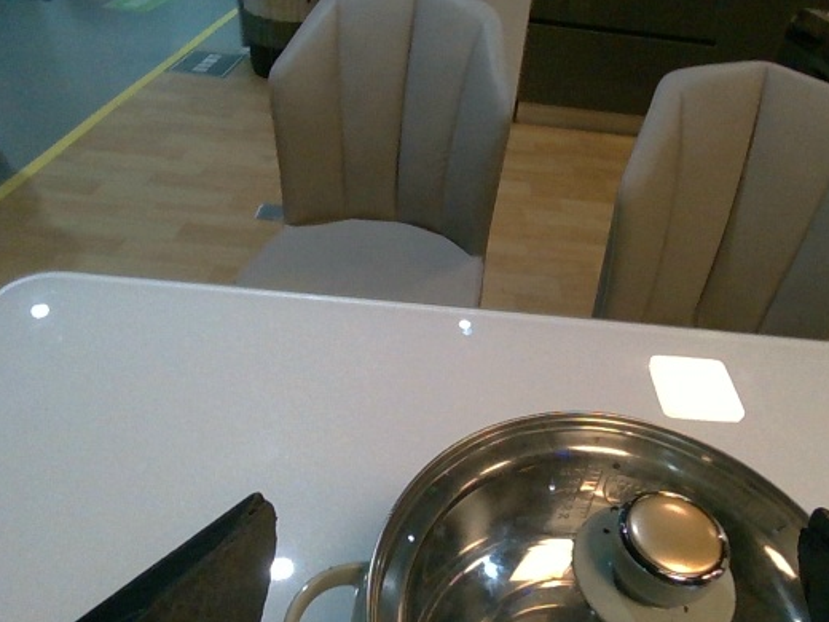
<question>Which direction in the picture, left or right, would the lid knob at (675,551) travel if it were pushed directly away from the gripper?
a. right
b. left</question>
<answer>a</answer>
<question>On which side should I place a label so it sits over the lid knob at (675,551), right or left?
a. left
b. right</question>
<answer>b</answer>
